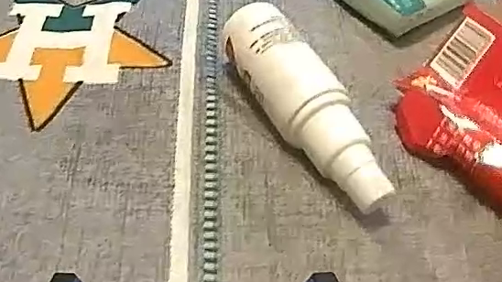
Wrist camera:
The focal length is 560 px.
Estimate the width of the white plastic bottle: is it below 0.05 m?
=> Yep.
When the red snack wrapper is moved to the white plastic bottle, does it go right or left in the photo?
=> left
